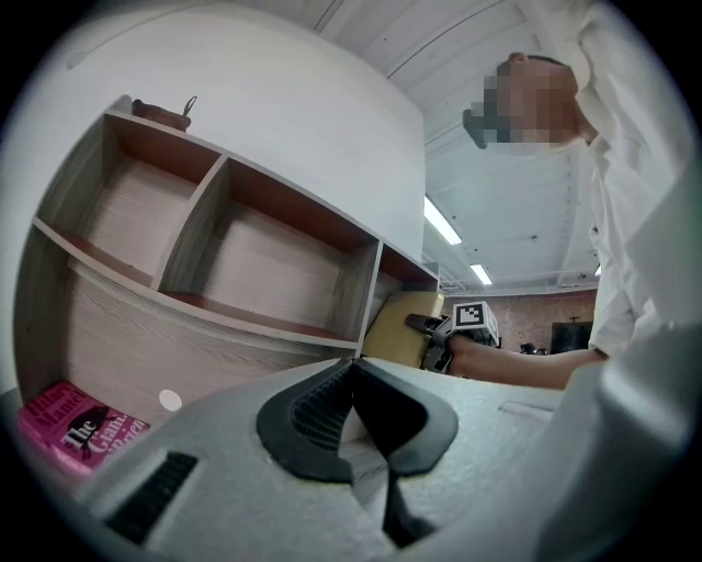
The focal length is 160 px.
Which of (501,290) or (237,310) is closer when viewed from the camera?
(237,310)

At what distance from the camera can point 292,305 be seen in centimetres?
34.4

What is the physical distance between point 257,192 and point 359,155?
43.3 centimetres

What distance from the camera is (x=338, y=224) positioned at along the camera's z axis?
0.316 m

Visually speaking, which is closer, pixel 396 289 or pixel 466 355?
pixel 466 355

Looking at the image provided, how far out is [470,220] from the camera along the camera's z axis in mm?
2198

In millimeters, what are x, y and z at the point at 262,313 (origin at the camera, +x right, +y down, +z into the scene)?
(-181, 70, 307)

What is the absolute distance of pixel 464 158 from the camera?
1.351 m

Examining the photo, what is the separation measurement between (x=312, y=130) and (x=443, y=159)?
175.9cm

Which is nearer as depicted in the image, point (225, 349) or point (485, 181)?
point (225, 349)

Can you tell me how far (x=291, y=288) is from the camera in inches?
13.65

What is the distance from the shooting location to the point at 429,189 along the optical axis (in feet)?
6.259

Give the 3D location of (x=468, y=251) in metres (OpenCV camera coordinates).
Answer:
(2.401, -0.554, 2.977)

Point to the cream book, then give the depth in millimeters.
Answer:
[396,324], 421 millimeters

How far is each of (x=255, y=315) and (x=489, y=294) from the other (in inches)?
227.90

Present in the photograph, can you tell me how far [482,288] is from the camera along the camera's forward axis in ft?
14.052

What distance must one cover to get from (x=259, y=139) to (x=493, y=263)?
444.4cm

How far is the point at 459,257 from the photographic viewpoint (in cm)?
317.8
